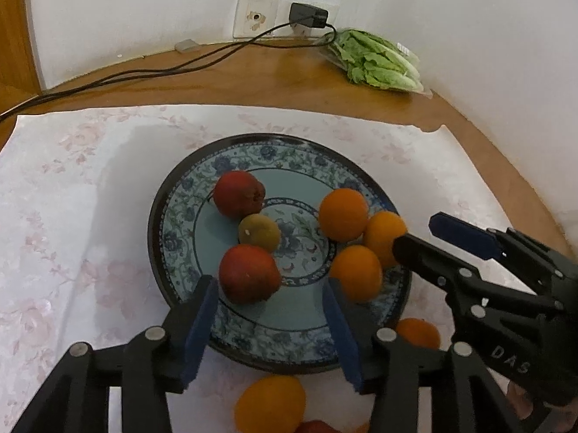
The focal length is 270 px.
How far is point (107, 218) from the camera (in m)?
0.160
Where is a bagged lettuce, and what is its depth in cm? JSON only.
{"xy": [372, 60], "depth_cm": 38.3}
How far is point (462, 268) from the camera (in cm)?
10.4
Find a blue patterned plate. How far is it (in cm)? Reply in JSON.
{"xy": [283, 336], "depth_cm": 13.4}
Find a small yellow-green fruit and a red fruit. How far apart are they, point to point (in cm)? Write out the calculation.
Small yellow-green fruit: pixel (258, 229), depth ≈ 15.3 cm
Red fruit: pixel (239, 192), depth ≈ 15.6 cm
Offset across the image ≈ 2.4 cm
Depth offset = 15.6 - 15.3 = 0.3 cm
Distance = sqrt(offset across the image^2 + depth offset^2) = sqrt(2.4^2 + 0.3^2) = 2.4 cm
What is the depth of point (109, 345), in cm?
11.4
